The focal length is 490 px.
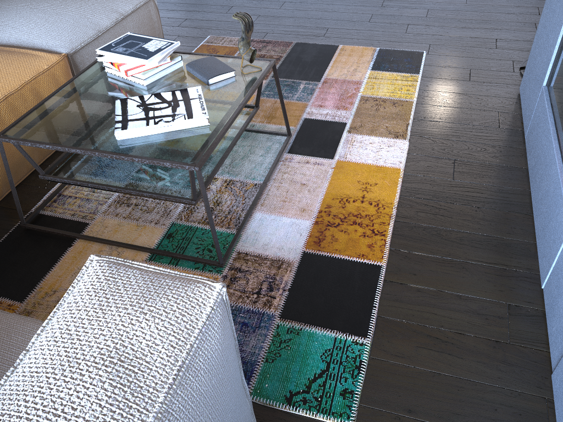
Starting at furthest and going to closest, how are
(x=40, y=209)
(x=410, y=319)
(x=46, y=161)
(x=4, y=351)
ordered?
1. (x=46, y=161)
2. (x=40, y=209)
3. (x=410, y=319)
4. (x=4, y=351)

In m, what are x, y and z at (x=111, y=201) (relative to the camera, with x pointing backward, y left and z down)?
(-1.99, 0.69, -0.05)

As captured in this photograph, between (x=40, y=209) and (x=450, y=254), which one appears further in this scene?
(x=40, y=209)

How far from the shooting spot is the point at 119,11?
2.68 metres

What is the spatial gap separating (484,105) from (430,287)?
1.26 meters

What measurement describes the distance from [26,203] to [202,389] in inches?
63.7

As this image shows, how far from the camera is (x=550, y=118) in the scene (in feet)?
5.91

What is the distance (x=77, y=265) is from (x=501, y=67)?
94.6 inches

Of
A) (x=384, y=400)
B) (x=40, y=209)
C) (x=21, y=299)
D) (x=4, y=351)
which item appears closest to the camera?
(x=4, y=351)

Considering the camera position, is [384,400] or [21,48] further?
[21,48]

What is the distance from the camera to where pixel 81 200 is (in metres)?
2.00

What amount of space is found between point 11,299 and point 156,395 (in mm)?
1204

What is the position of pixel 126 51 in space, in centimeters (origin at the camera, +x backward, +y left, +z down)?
(-189, 60, -63)

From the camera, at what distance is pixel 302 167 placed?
210 cm

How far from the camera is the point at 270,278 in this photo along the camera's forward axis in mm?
1639

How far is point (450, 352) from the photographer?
1.41 meters

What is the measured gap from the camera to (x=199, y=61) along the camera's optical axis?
194cm

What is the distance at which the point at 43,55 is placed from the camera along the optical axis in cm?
223

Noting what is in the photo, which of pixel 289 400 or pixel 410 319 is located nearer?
pixel 289 400

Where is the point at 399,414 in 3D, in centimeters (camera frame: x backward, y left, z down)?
(-128, -31, 53)

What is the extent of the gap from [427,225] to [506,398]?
0.68 metres

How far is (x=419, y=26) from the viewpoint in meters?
3.22

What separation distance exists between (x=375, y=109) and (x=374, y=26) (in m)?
1.11
